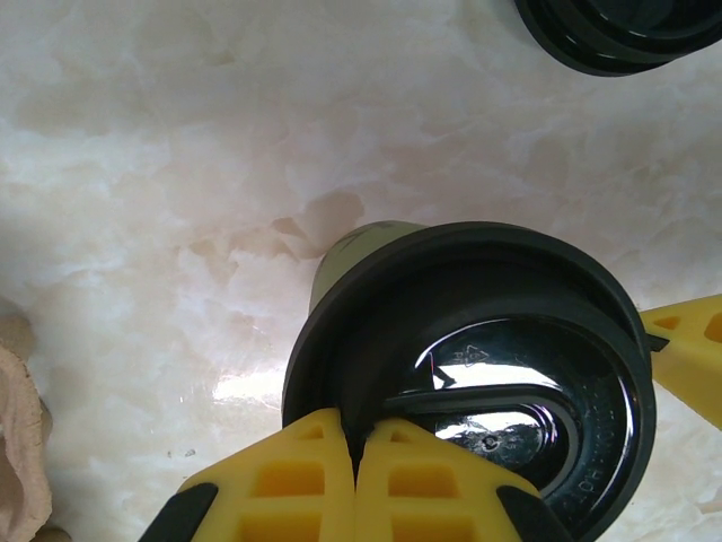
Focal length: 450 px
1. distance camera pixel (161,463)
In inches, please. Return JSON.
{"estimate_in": 8.4}
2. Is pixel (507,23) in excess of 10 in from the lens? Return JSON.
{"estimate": false}
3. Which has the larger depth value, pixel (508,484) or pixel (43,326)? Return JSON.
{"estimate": "pixel (43,326)"}
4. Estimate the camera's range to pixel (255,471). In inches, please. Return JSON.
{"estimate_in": 2.7}
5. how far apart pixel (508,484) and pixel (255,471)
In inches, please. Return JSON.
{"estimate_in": 1.5}
